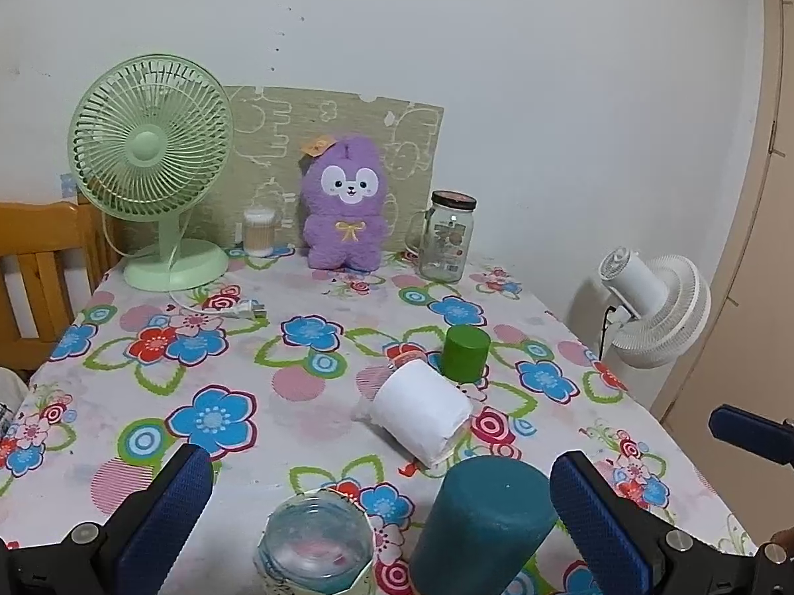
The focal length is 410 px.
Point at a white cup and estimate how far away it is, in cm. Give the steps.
Pixel: (422, 411)
Opposite edges: (397, 442), (449, 380)
Span in pixels = √((449 − 397)² + (442 − 380)²) = 81 px
Real span ≈ 6.6 cm
Distance from the camera = focal length × real span ÷ span in pixels = 410 × 6.6 ÷ 81 = 33.4 cm
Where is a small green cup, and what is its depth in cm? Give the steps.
Pixel: (466, 353)
Opposite edges: (442, 348), (486, 360)
Span in pixels = √((486 − 442)² + (360 − 348)²) = 46 px
Real span ≈ 5.0 cm
Distance from the camera = focal length × real span ÷ span in pixels = 410 × 5.0 ÷ 46 = 44.6 cm
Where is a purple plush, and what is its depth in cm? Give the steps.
Pixel: (346, 212)
Opposite edges: (301, 205), (384, 202)
Span in pixels = √((384 − 301)² + (205 − 202)²) = 83 px
Real span ≈ 13.4 cm
Distance from the camera = focal length × real span ÷ span in pixels = 410 × 13.4 ÷ 83 = 66.2 cm
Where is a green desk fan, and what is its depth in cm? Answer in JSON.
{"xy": [152, 168], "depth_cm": 40.1}
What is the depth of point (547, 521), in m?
0.172
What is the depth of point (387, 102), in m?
0.622
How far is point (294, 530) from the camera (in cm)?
19.0
